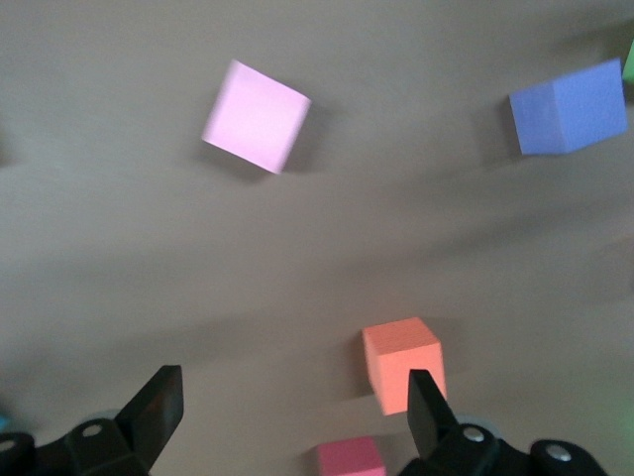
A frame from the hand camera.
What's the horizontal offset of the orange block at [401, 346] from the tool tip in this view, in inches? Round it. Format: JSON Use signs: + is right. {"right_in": 3}
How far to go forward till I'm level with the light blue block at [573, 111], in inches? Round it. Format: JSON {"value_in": 6}
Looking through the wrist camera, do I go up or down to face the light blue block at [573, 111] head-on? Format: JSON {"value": "up"}
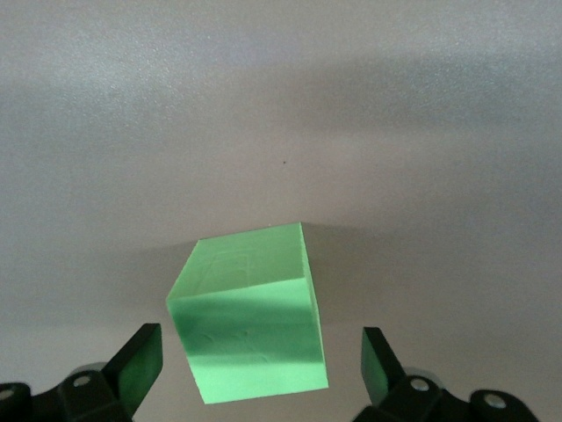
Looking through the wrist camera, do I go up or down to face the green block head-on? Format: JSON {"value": "up"}
